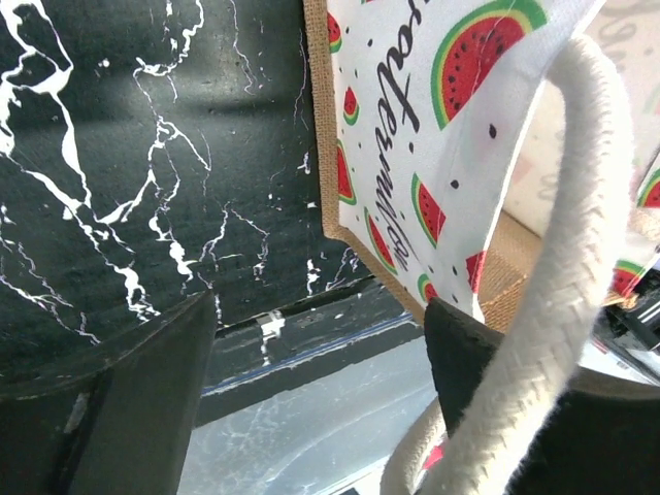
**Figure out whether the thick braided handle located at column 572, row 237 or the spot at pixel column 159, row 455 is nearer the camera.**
thick braided handle located at column 572, row 237

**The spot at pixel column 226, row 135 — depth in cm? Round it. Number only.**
23

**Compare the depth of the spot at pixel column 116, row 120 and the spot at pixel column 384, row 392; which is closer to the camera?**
spot at pixel column 116, row 120

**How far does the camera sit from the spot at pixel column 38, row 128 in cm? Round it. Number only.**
19

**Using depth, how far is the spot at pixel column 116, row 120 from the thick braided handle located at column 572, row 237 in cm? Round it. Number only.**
21

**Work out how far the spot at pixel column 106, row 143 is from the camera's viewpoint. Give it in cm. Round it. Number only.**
20

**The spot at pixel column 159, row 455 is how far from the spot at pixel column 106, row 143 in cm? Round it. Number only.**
16

